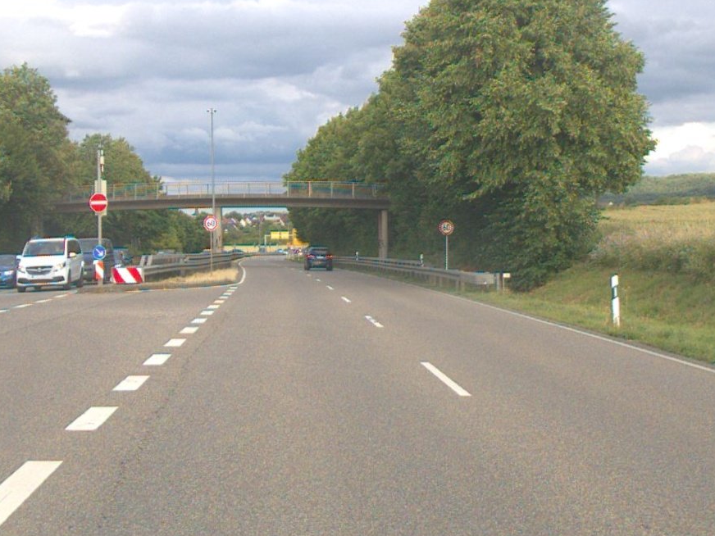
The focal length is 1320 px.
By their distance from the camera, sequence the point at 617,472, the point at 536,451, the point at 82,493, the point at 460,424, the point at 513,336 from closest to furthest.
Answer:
the point at 82,493
the point at 617,472
the point at 536,451
the point at 460,424
the point at 513,336

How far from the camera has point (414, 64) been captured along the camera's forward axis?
188ft

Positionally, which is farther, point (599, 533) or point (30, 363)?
point (30, 363)

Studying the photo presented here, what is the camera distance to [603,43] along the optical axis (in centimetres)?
4985

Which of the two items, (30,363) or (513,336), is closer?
(30,363)

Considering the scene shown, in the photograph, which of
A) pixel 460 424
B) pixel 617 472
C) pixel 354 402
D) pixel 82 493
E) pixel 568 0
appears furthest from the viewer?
pixel 568 0

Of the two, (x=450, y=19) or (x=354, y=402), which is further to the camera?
(x=450, y=19)

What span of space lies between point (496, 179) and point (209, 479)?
40.5 metres

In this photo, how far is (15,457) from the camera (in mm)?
9442

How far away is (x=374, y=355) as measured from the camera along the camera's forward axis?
19046 millimetres

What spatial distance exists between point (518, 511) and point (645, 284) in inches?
1196

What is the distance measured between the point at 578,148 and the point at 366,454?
40.4 metres

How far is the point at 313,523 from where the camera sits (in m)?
7.24

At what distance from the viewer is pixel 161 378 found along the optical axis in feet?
50.5

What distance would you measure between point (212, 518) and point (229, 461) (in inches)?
77.1

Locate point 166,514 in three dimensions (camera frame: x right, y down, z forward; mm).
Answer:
(-1098, 1341, 7563)

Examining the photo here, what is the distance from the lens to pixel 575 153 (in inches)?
1930

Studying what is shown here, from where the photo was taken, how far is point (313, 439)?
10494 mm

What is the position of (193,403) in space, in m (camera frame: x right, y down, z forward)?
(-1.61, 1.27, 12.98)

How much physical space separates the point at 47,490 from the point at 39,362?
938 cm

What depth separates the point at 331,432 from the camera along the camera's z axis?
35.9 feet

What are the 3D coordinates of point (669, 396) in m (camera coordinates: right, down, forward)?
(3.29, 1.29, 14.11)

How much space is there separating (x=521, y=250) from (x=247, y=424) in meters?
39.4
